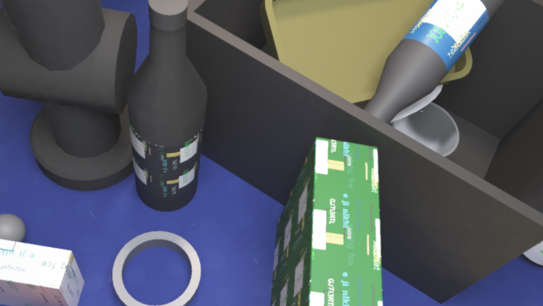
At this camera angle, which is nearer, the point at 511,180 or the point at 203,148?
the point at 511,180

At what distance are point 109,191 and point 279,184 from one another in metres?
0.209

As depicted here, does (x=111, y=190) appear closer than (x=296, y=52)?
No

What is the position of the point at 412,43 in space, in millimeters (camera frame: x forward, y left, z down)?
(541, -145, -113)

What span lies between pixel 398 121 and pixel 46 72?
1.402ft

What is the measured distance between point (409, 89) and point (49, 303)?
0.424 meters

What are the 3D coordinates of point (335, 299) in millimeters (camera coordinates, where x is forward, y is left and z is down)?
(407, -50, 114)

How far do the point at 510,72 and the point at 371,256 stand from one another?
1.332 ft

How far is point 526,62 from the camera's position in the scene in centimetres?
67.9

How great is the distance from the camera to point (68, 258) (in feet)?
1.613

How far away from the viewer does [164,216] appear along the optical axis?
0.634 metres

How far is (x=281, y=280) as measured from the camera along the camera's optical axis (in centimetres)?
54.8

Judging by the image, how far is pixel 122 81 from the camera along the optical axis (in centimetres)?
52.1

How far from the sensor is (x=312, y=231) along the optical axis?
435 mm

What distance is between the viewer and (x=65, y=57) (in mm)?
461

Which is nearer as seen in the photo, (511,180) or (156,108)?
(156,108)

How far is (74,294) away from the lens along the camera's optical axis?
0.542 m
